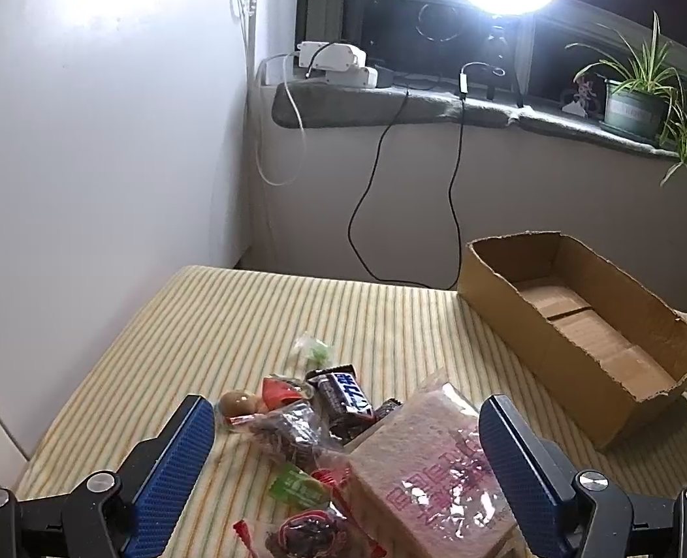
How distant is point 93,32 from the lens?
0.847ft

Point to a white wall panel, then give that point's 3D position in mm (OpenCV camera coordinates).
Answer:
(48, 153), at (-237, -104, 248)

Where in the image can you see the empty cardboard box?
(584, 335)

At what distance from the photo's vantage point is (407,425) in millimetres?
230

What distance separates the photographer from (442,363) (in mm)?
346

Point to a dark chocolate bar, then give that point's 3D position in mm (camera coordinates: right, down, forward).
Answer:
(345,402), at (2, 87, 274)

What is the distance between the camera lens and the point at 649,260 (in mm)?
707

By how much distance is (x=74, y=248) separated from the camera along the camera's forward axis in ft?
0.984

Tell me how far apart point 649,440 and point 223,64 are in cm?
71.4

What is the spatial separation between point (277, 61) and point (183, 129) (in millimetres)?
312

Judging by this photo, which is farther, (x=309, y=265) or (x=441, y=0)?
(x=441, y=0)

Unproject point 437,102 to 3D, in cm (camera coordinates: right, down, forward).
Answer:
(16.0, -30.3, 62.6)

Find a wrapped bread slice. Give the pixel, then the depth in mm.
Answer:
[430, 495], 194 mm

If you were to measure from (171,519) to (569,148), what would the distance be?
0.776 meters

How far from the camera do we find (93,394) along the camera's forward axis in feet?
0.918

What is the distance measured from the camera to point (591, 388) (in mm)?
263

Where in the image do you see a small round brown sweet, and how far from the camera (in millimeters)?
(238, 402), 278 millimeters

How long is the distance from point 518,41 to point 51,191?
1456 millimetres

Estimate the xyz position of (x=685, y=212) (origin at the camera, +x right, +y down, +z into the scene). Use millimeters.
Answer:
(749, -155, 636)

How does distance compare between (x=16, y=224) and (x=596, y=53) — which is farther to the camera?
(x=596, y=53)

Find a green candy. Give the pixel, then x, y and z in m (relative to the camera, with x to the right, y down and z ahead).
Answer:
(298, 487), at (-0.027, 0.123, 0.214)

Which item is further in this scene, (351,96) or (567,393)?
(351,96)

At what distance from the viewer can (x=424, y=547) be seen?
6.83 inches
